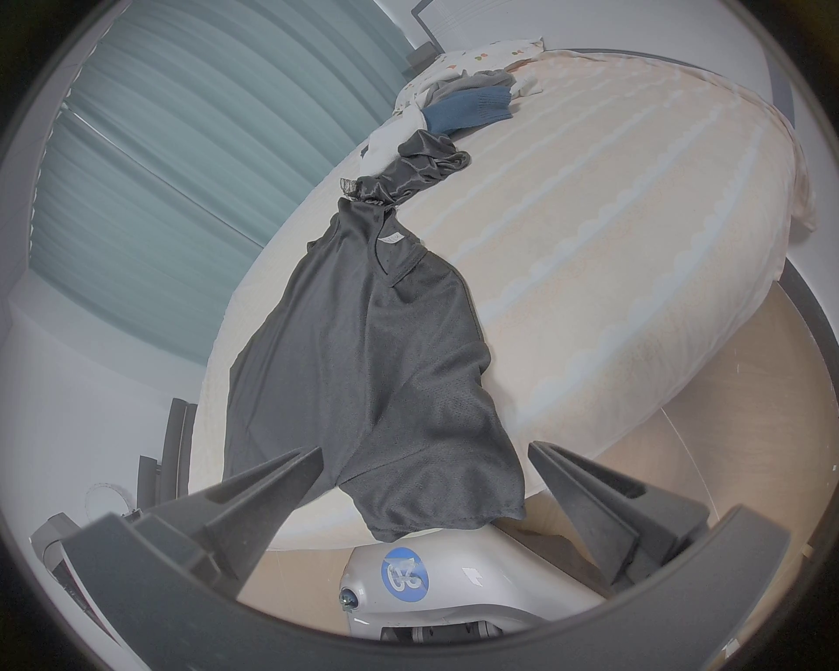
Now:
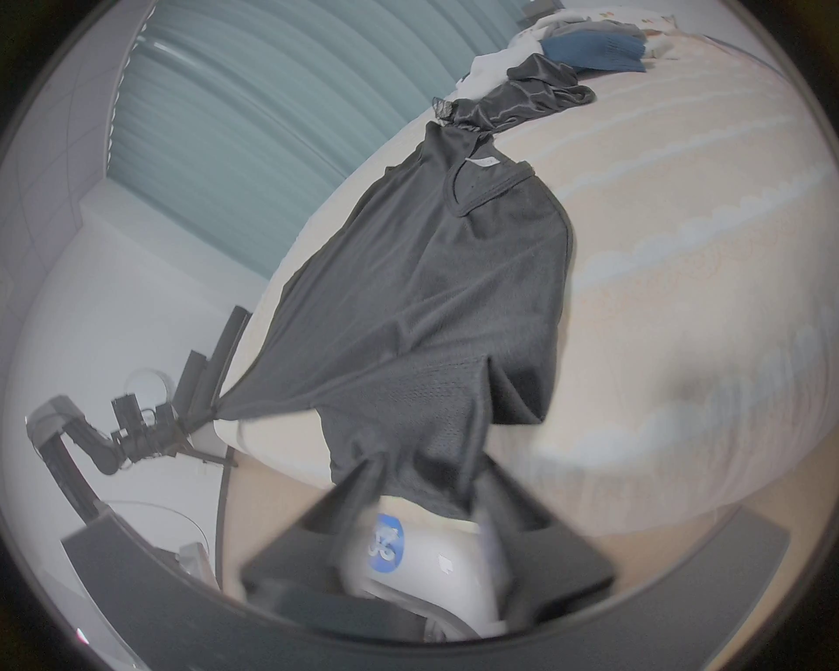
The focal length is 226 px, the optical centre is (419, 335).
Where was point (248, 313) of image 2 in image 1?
[189, 404]
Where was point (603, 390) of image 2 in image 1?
[505, 378]
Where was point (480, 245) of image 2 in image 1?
[408, 305]
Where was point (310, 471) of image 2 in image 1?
[324, 523]
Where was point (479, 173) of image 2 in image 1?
[390, 248]
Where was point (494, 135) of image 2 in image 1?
[396, 208]
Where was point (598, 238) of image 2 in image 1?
[482, 286]
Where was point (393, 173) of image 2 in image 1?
[315, 249]
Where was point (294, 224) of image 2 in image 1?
[218, 302]
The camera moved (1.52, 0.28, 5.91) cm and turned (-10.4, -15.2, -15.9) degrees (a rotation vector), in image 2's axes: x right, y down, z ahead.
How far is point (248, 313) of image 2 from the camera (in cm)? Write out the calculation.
Same point in image 1: (189, 404)
Lens distortion: too large to triangulate
Estimated depth ≈ 209.8 cm
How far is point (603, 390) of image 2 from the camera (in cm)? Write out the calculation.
Same point in image 1: (505, 378)
Lens distortion: too large to triangulate
Estimated depth ≈ 7.5 cm
